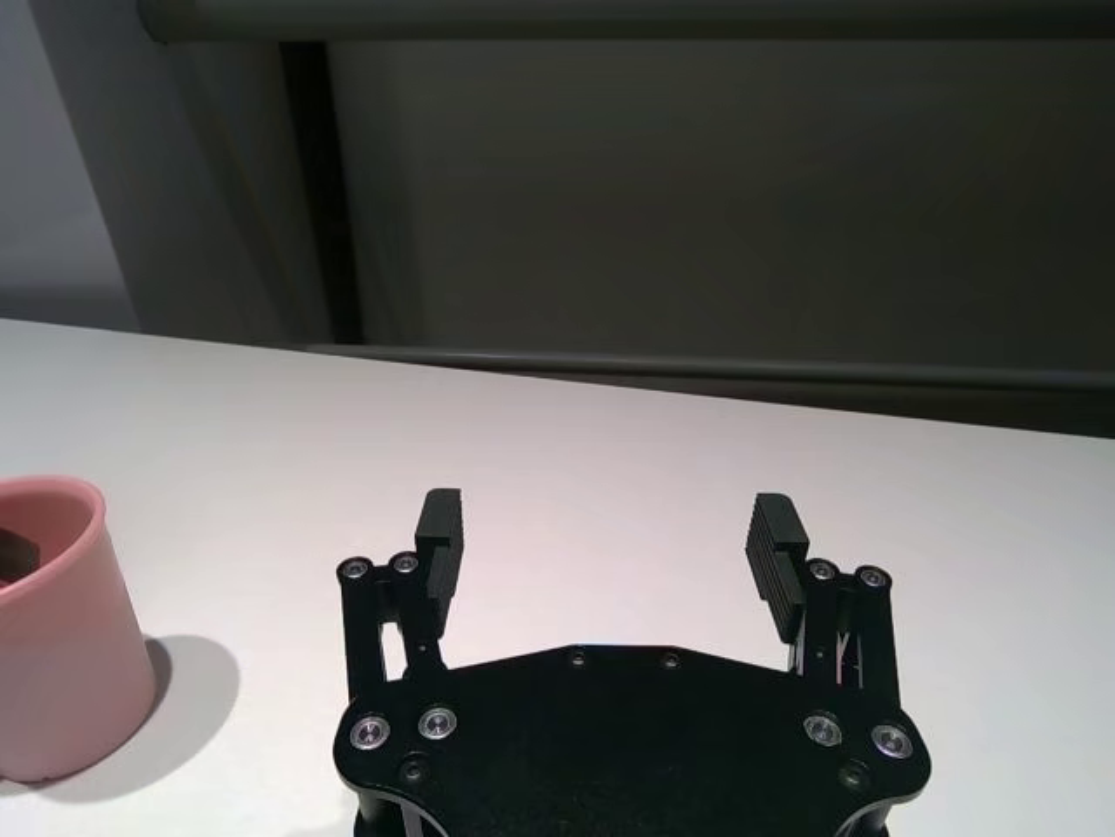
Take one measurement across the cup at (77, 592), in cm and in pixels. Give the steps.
Actual size ~ 9.8 cm
Endpoints: (77, 480), (77, 769)
Apparent size = 769 - 480 = 289 px
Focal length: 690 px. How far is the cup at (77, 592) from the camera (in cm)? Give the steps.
Distance from the camera = focal length * actual size / apparent size = 690 * 9.8 / 289 = 23.4 cm
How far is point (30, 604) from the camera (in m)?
0.195
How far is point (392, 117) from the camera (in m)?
0.850
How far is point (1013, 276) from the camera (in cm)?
86.6
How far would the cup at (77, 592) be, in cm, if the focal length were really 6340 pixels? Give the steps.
Distance from the camera = focal length * actual size / apparent size = 6340 * 9.8 / 289 = 215.0 cm
